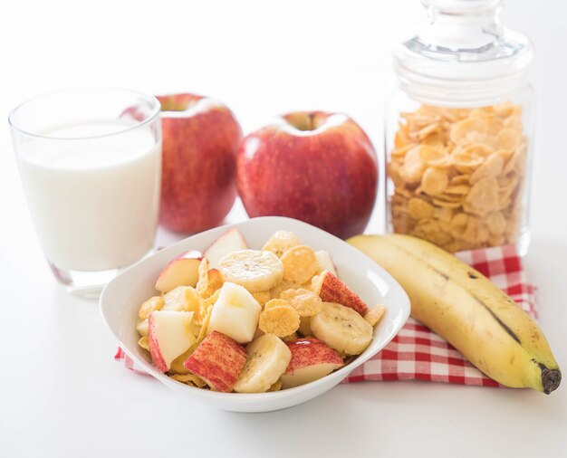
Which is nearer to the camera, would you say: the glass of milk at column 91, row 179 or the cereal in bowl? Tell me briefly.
It looks like the cereal in bowl is nearer.

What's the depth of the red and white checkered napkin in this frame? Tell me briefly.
Its depth is about 66.0 cm.

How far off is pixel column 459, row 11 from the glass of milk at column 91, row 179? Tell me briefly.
Roughly 22.5 cm.

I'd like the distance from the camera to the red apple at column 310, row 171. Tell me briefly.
Around 74.3 cm.

